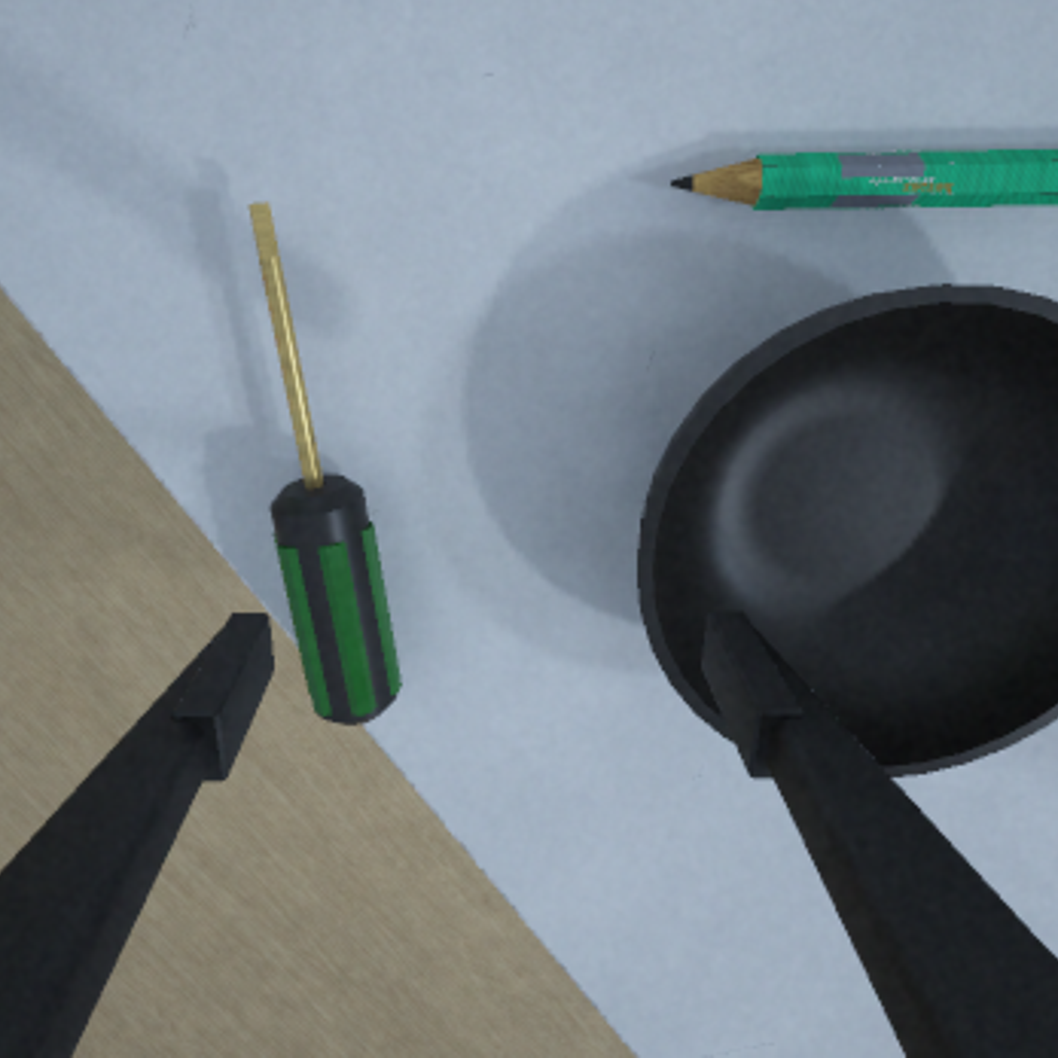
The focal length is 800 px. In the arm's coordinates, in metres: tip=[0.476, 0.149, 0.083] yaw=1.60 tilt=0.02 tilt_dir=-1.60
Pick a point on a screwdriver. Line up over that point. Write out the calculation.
Screwdriver: at (327, 544)
Spot straight below the gripper: (494, 488)
Offset right in the image ≈ -0.034 m
Offset up in the image ≈ -0.005 m
Image right, in the arm's axes = (cos(yaw), sin(yaw)) = (cos(1.60), sin(1.60)) = (-0.029, 1.000)
Image up, in the arm's axes = (-sin(yaw), cos(yaw)) = (-1.000, -0.029)
Move = offset right * image right + offset up * image up = -0.034 * (-0.029, 1.000) + (-0.005) * (-1.000, -0.029) = (0.006, -0.034) m
Goal = tip + move = (0.476, 0.149) + (0.006, -0.034) = (0.482, 0.115) m
Distance to move = sqrt(0.006^2 + (-0.034)^2) = 0.035 m
Lined up before moving (within 0.02 m)? 0.035 >= 0.02, so no
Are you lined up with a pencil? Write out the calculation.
Pencil: at (995, 178)
Spot straight below the gripper: (494, 488)
Offset right in the image ≈ 0.095 m
Offset up in the image ≈ 0.065 m
Image right, in the arm's axes = (cos(yaw), sin(yaw)) = (cos(1.60), sin(1.60)) = (-0.029, 1.000)
Image up, in the arm's axes = (-sin(yaw), cos(yaw)) = (-1.000, -0.029)
Move = offset right * image right + offset up * image up = 0.095 * (-0.029, 1.000) + 0.065 * (-1.000, -0.029) = (-0.068, 0.093) m
Goal = tip + move = (0.476, 0.149) + (-0.068, 0.093) = (0.408, 0.242) m
Distance to move = sqrt((-0.068)^2 + 0.093^2) = 0.115 m
Lined up (within 0.02 m)? 0.115 >= 0.02, so no
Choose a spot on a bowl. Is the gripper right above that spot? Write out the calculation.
Bowl: at (922, 516)
Spot straight below the gripper: (494, 488)
Offset right in the image ≈ 0.096 m
Offset up in the image ≈ -0.006 m
Image right, in the arm's axes = (cos(yaw), sin(yaw)) = (cos(1.60), sin(1.60)) = (-0.029, 1.000)
Image up, in the arm's axes = (-sin(yaw), cos(yaw)) = (-1.000, -0.029)
Move = offset right * image right + offset up * image up = 0.096 * (-0.029, 1.000) + (-0.006) * (-1.000, -0.029) = (0.003, 0.096) m
Goal = tip + move = (0.476, 0.149) + (0.003, 0.096) = (0.479, 0.245) m
Distance to move = sqrt(0.003^2 + 0.096^2) = 0.096 m
Lined up (within 0.02 m)? 0.096 >= 0.02, so no
